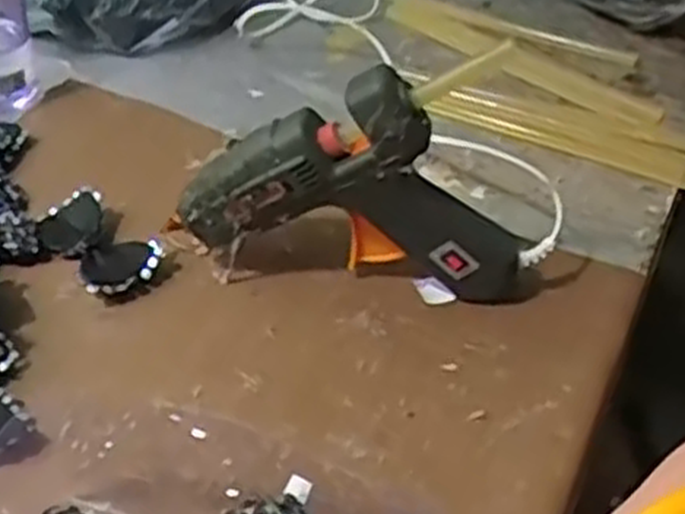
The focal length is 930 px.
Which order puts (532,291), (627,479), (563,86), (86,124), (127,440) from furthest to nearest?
(627,479), (563,86), (86,124), (532,291), (127,440)

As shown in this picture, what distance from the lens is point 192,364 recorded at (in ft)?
1.721

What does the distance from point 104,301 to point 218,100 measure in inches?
10.36

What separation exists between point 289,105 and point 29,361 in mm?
305

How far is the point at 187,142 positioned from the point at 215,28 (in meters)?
0.194

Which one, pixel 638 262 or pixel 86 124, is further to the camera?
pixel 86 124

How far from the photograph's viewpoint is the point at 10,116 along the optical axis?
713mm

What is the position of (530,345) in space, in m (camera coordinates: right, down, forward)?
(0.109, 0.051, 0.541)

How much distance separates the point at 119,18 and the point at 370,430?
0.457 m

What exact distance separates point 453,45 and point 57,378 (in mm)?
488

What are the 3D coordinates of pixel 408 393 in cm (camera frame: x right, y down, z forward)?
(3.6, 7.5, 50.8)

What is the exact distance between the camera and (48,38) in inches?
30.42

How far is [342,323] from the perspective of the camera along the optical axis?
1.801ft

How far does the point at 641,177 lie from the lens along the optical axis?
0.678 m

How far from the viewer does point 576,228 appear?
2.050 feet

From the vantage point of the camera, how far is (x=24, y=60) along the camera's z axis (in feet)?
2.320

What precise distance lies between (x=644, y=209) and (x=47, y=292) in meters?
0.401

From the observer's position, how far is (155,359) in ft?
1.732

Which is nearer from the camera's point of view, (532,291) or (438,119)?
(532,291)

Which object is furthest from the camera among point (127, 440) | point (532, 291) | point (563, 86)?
point (563, 86)

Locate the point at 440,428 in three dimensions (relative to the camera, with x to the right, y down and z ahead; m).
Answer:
(0.052, 0.091, 0.492)

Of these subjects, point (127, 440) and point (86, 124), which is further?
point (86, 124)

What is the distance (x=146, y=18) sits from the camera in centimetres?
78.0
